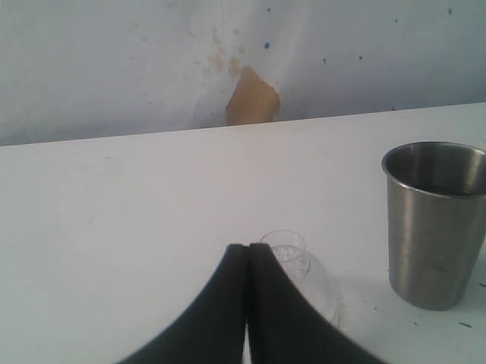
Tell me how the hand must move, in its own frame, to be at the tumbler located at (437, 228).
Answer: Right by 14.1 centimeters, down by 6.8 centimeters and forward by 14.1 centimeters.
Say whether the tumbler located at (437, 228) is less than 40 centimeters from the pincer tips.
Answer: Yes.
